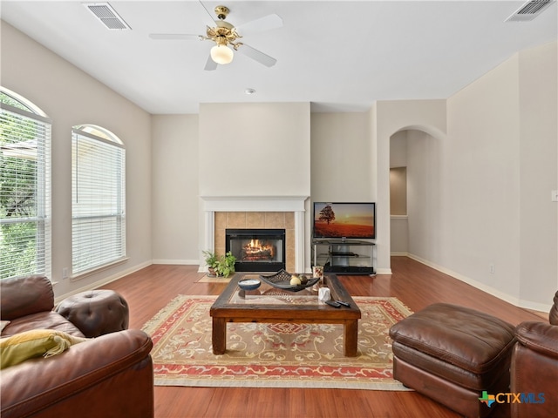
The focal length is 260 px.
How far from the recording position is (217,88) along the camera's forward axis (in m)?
4.07

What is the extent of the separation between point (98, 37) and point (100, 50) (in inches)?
10.2

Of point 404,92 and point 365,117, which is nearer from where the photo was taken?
point 404,92

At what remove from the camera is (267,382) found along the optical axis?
1762 millimetres

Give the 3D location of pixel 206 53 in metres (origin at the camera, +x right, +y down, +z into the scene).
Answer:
(-0.87, -1.85, 3.12)

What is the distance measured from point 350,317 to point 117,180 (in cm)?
427

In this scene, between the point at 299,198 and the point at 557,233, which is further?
the point at 299,198

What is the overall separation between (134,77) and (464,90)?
16.2 feet

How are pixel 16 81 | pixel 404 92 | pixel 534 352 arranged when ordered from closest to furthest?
pixel 534 352 < pixel 16 81 < pixel 404 92

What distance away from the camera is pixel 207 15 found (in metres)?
2.47

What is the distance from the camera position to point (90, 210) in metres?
3.80

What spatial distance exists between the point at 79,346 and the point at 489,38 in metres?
4.34

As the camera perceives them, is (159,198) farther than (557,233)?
Yes

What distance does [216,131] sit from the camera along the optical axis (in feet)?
15.4

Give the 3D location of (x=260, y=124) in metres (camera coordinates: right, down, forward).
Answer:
(-0.33, -1.51, 4.66)

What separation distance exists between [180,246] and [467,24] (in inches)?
211

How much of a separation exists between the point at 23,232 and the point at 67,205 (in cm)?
59

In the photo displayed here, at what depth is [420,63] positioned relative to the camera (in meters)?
3.35

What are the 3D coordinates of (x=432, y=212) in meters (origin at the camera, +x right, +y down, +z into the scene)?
(2.92, 0.07, 5.01)

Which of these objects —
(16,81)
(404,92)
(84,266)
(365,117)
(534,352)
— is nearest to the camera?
(534,352)

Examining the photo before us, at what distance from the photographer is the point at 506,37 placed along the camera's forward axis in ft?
9.36

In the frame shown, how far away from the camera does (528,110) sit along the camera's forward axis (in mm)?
3078

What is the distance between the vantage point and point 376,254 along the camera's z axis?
462 cm
